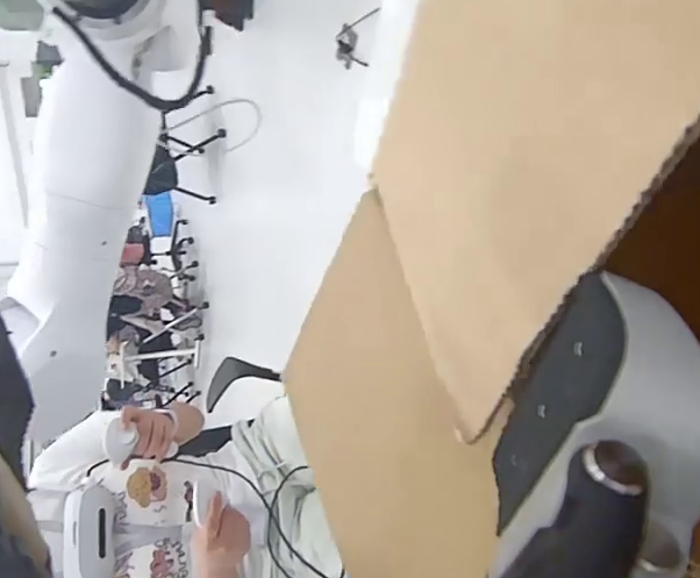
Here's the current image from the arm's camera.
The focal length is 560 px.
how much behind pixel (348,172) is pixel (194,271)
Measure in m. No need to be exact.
2.3 meters
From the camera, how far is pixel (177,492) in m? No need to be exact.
1.1 meters
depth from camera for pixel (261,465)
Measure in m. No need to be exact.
1.0 meters
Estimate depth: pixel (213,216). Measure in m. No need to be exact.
3.8 meters
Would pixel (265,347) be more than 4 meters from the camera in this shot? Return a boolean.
false
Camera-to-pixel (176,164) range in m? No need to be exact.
4.0 meters
